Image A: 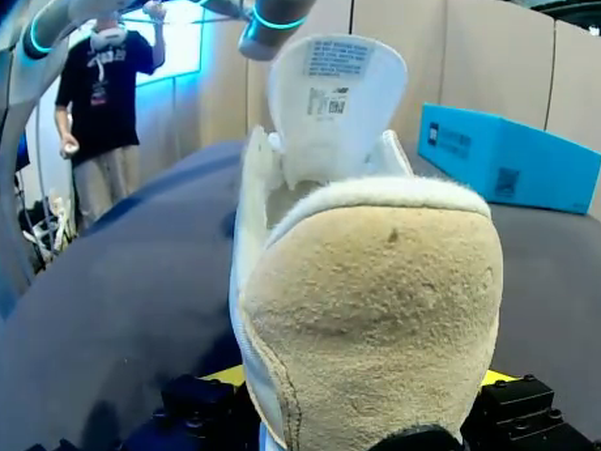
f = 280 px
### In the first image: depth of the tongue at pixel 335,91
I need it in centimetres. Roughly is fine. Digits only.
13

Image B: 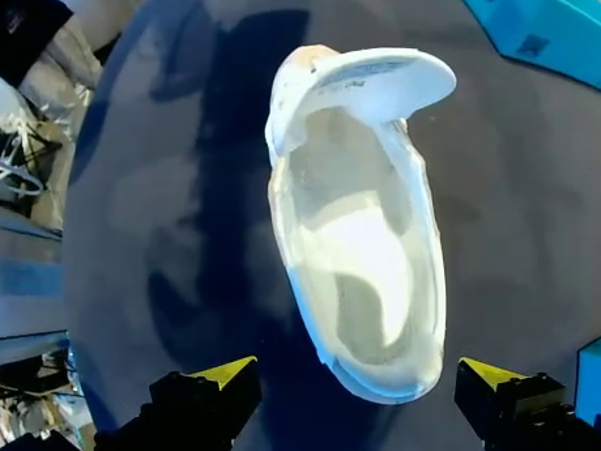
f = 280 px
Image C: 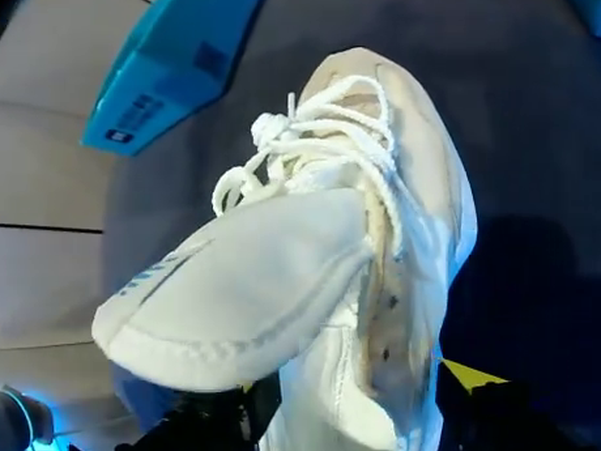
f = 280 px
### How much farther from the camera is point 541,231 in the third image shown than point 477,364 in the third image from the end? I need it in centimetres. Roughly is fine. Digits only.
7

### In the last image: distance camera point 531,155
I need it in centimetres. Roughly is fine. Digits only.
13

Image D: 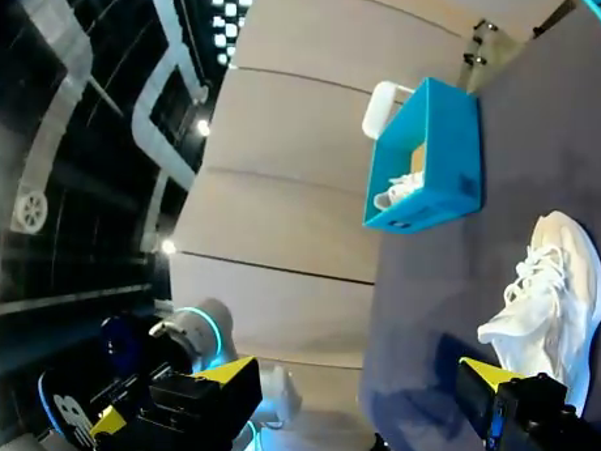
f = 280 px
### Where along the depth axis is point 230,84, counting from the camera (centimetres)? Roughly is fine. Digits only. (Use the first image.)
178

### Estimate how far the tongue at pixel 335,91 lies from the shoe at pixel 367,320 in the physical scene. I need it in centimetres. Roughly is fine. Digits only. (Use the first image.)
12

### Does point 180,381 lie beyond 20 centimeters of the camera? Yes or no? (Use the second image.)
no

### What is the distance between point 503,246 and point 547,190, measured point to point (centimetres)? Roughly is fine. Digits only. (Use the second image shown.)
10

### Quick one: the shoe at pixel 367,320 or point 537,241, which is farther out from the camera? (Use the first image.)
point 537,241

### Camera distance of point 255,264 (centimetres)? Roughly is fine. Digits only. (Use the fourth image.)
173

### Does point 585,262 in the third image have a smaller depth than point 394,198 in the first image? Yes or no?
no

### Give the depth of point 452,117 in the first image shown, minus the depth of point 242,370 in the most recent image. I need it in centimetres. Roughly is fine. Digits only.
36

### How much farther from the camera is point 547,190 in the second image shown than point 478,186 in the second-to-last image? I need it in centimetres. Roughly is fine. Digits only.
7

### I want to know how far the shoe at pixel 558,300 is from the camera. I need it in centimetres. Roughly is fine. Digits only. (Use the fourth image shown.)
17

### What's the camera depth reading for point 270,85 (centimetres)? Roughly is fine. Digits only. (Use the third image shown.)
27

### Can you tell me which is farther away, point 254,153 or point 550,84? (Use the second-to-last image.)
point 254,153

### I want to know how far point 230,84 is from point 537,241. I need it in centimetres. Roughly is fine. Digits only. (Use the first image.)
203

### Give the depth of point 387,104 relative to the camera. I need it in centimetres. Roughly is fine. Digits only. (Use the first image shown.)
14

